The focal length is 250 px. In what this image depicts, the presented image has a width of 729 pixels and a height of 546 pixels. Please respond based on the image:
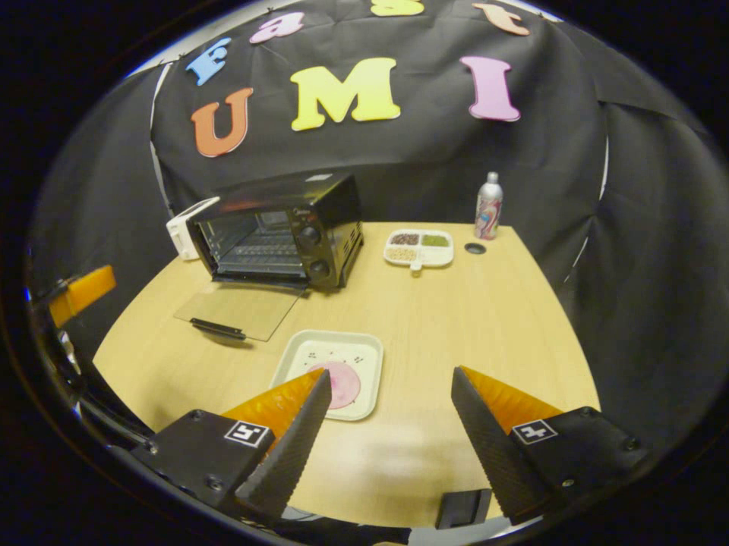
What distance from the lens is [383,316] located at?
1.277 ft

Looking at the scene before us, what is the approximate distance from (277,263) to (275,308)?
4.94 inches

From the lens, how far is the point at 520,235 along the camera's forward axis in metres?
0.714

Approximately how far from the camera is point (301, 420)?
0.288ft

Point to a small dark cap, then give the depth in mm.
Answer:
(474, 247), 535 mm

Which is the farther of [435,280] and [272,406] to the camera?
[435,280]

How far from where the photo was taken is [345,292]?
456 mm

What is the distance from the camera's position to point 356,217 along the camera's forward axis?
552mm

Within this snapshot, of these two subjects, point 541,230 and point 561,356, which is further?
point 541,230

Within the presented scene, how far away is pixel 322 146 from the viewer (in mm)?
675

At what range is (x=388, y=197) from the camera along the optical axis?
74.6 cm

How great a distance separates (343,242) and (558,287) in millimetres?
939

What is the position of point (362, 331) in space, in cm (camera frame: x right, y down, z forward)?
(-0.4, 10.3, 37.0)

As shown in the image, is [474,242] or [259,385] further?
[474,242]

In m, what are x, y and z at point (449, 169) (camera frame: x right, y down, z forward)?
(0.253, -0.366, 0.650)

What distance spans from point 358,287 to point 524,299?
0.317 meters

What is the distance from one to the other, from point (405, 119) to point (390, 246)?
0.461 meters

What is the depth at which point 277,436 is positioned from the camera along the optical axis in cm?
7.3
